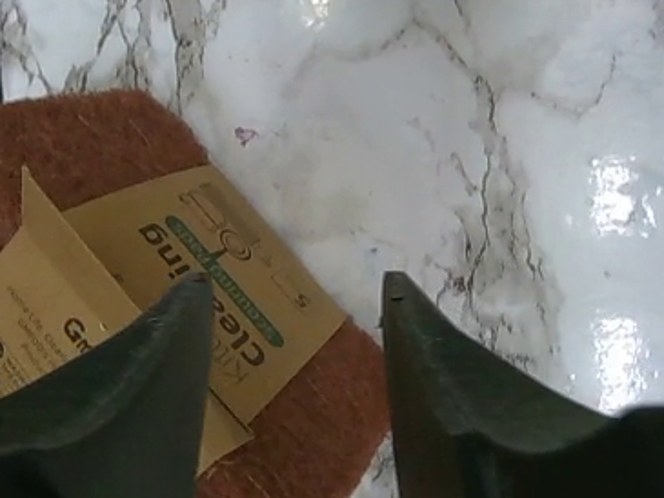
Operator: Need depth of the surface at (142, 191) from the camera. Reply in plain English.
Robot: The distance from the camera to the surface at (142, 191) is 0.22 metres.
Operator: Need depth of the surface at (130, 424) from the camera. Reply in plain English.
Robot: The distance from the camera to the surface at (130, 424) is 0.09 metres.
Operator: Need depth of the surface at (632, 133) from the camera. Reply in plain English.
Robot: The distance from the camera to the surface at (632, 133) is 0.23 metres.
